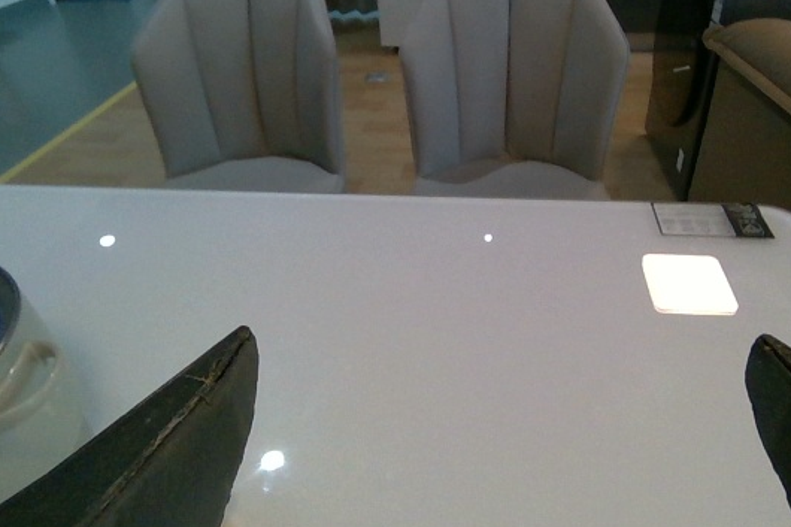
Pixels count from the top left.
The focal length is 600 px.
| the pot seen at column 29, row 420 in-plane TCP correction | Left by 0.279 m; down by 0.229 m |
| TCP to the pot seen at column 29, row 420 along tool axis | 0.184 m |
